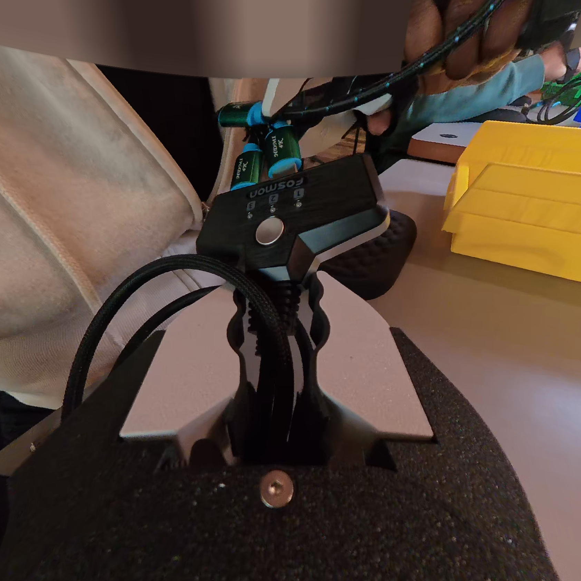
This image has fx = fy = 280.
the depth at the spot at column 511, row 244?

11.7 inches

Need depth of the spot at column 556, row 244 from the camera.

11.0 inches

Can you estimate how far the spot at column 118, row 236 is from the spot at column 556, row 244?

15.2 inches

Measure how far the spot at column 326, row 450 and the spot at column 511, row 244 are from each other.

11.2 inches

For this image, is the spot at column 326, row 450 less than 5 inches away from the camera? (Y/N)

N

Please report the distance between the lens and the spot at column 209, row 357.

3.2 inches

